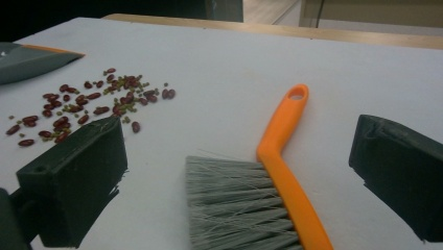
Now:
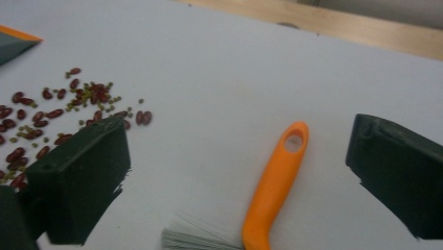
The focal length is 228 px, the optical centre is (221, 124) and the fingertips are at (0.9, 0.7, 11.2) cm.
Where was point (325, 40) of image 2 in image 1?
[319, 42]
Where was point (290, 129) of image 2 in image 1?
[294, 88]
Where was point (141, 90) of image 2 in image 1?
[166, 78]
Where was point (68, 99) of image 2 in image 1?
[105, 86]
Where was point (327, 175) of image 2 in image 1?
[329, 119]
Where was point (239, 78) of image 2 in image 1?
[247, 67]
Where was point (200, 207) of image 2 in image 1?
[218, 146]
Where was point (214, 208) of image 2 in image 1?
[231, 145]
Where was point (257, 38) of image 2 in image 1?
[261, 43]
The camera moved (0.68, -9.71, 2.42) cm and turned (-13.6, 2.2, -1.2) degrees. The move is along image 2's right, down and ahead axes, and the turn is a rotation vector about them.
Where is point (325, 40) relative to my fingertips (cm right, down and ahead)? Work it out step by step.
Same point in image 1: (319, 42)
Lens distortion: small
Corrected for the turn = (319, 42) rotated by (13.6, -2.2, 1.2) degrees = (323, -22)
Disparity in y = -22 − 40 = -62 px
Pixels from centre = -22 − 124 = -146 px
Depth = (focal length × move down − pixels from centre × move ahead) / disparity = (228 × (-9.71) − (-146) × 2.42) / (-62) = (-2213.88 − (-353.32)) / (-62) = -1860.56 / (-62) = 30.0 cm
Right of the camera ≈ 13.9 cm
Down from the camera ≈ -11.3 cm
From the fingertips = (right, down, depth) − fingertips = (13.9, -11.3, 30.0) − (0.9, 0.7, 11.2) = (13.0, -12.0, 18.8) cm
Between the fingers? no
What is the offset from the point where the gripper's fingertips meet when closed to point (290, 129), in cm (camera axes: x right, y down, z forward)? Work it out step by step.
Same point in image 1: (294, 88)
Lens distortion: small
Corrected for the turn = (294, 88) rotated by (13.6, -2.2, 1.2) degrees = (290, 32)
Disparity in y = 32 − 129 = -97 px
Pixels from centre = 32 − 124 = -92 px
Depth = (focal length × move down − pixels from centre × move ahead) / disparity = (228 × (-9.71) − (-92) × 2.42) / (-97) = (-2213.88 − (-222.64)) / (-97) = -1991.24 / (-97) = 20.5 cm
Right of the camera = (x − centre x) × depth / focal length = (290 − 221) × 20.5 / 228 = 6.2 cm
Down from the camera = (y − centre y) × depth / focal length = (129 − 124) × 20.5 / 228 = 0.4 cm
From the fingertips = (right, down, depth) − fingertips = (6.2, 0.4, 20.5) − (0.9, 0.7, 11.2) = (5.3, -0.3, 9.3) cm
Between the fingers? no
